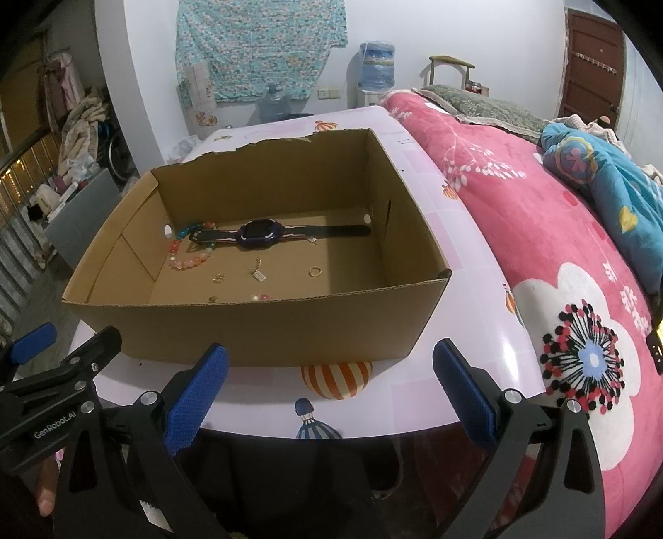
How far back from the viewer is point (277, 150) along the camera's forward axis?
0.884 feet

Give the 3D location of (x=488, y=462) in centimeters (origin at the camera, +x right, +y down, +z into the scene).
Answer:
(4.0, 4.7, 4.1)

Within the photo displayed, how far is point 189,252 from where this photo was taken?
0.309 m

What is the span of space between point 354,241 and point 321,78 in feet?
6.360

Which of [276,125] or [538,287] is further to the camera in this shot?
[276,125]

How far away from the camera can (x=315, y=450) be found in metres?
0.166

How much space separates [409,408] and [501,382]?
0.279 ft

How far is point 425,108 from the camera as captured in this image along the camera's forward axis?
0.550 metres

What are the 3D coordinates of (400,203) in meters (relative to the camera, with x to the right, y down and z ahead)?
(0.054, -0.053, 0.181)

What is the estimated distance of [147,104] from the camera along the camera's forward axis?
1069 millimetres

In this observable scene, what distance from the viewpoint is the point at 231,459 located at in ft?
0.527

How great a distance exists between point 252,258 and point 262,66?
1962 millimetres

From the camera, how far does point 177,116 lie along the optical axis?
4.739 ft

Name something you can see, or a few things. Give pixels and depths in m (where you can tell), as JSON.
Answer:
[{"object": "coloured bead bracelet", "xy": [189, 255]}, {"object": "dark watch", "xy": [262, 234], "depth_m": 0.295}, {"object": "open cardboard box", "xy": [265, 332], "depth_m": 0.150}, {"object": "pink floral blanket", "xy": [560, 248]}, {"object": "gold ring", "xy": [316, 271]}]

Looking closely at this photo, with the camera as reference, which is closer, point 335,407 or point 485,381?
point 485,381

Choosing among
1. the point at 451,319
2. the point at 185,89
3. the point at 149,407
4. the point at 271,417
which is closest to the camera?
the point at 149,407

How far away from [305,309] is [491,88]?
2.595 m

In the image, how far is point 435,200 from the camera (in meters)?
0.322
